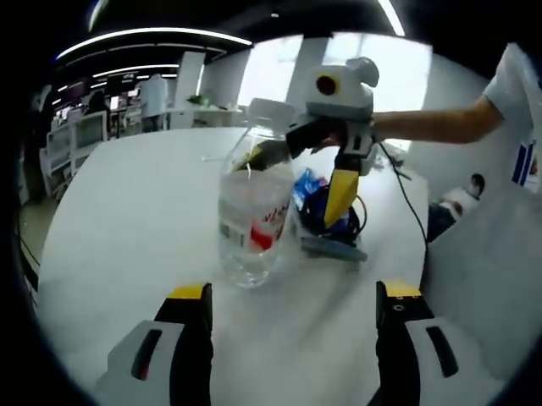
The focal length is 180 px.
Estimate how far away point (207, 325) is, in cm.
7.6
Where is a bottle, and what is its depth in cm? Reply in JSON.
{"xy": [257, 178], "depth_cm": 11.5}
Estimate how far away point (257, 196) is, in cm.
11.9
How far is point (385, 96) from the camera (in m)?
1.89
